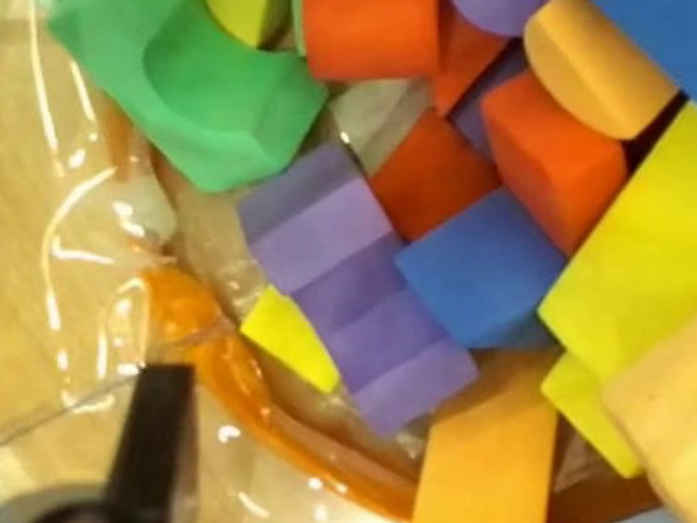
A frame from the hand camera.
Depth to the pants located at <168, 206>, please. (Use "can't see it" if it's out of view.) can't see it
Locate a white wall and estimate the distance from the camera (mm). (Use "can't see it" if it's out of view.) can't see it
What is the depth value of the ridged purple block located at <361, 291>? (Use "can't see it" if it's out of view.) 348 mm
